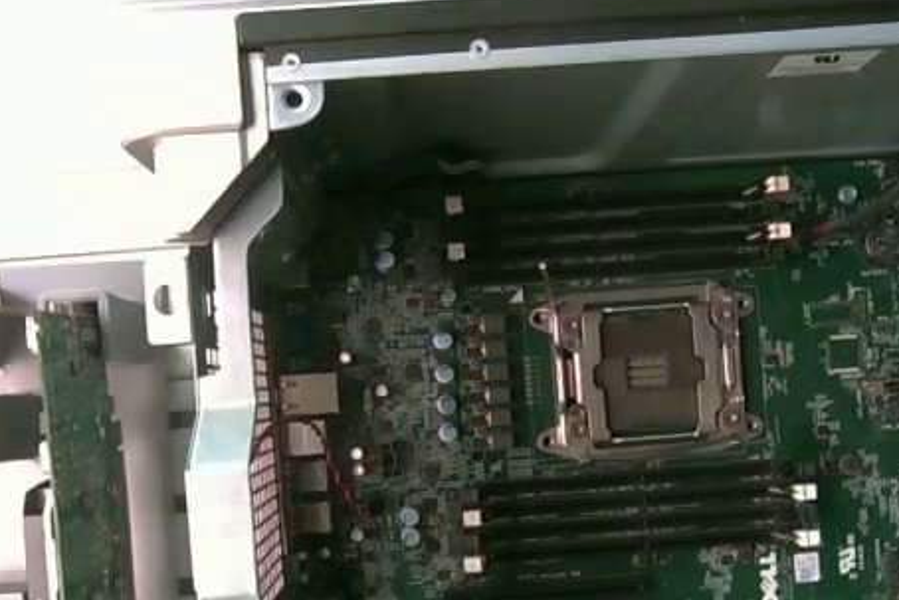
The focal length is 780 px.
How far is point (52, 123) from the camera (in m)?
0.213
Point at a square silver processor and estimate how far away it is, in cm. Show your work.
Position in the image: (646, 355)
Edges: (556, 378), (740, 366)
Apparent span = √((740 - 556)² + (378 - 366)²) = 184 px
True span ≈ 8.3 cm
Distance from the camera = focal length × true span / apparent span = 780 × 8.3 / 184 = 35.2 cm
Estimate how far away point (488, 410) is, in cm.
35.3
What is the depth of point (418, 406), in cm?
35.4
